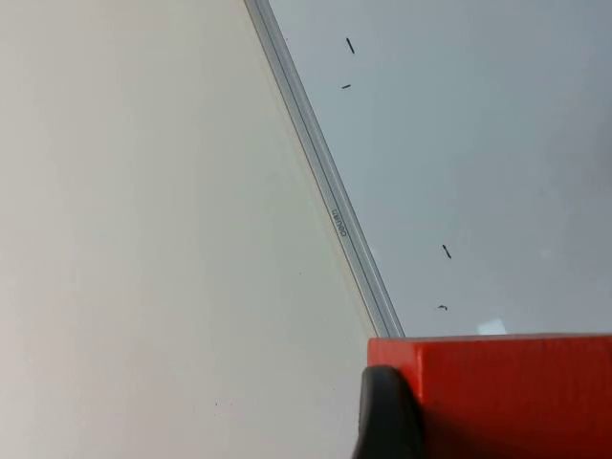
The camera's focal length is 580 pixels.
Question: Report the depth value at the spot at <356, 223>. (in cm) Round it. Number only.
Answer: 44

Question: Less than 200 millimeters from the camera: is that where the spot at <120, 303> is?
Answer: No

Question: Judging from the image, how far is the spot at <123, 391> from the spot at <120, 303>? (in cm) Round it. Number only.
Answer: 6

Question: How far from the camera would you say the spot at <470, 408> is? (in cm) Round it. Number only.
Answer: 11

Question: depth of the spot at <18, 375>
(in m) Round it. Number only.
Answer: 0.39

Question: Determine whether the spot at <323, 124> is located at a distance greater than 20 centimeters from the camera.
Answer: Yes

